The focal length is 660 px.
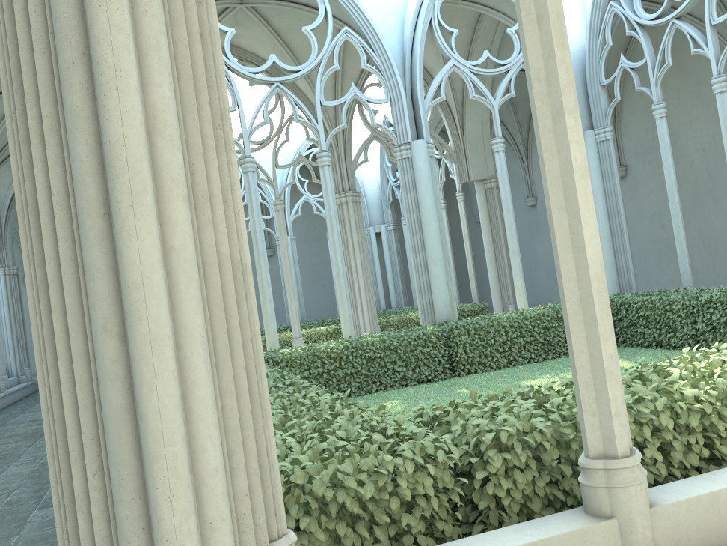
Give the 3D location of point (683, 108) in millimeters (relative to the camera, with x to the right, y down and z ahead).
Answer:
(7747, -3988, 16071)

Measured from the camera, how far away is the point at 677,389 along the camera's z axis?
10.5ft

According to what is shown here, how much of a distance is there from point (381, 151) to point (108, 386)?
2287cm

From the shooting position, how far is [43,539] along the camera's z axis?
17.4 ft

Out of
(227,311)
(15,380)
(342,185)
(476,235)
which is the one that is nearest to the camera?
(227,311)

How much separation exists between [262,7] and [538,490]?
12869 millimetres

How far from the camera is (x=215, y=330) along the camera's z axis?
6.98 feet

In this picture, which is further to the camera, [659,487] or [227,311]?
[659,487]

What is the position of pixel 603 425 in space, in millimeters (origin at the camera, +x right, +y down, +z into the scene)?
(937, 591, 2589)

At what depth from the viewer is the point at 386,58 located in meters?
11.5

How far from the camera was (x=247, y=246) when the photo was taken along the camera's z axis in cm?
228

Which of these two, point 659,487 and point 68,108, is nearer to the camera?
point 68,108

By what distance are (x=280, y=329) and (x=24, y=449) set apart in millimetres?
13005

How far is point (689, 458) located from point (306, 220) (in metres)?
26.1

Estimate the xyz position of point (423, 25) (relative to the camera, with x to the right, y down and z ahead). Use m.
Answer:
(1.07, -4.38, 11.74)

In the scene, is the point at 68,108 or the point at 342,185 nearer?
the point at 68,108

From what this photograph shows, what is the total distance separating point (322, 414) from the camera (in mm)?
3959

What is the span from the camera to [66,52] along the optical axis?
1.97 meters

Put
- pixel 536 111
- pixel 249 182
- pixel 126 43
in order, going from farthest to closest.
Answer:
pixel 249 182 > pixel 536 111 > pixel 126 43

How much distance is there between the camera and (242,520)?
211cm

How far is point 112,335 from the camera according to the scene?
1.94 m

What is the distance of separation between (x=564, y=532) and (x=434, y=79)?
10327 millimetres

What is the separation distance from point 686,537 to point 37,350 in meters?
2.48
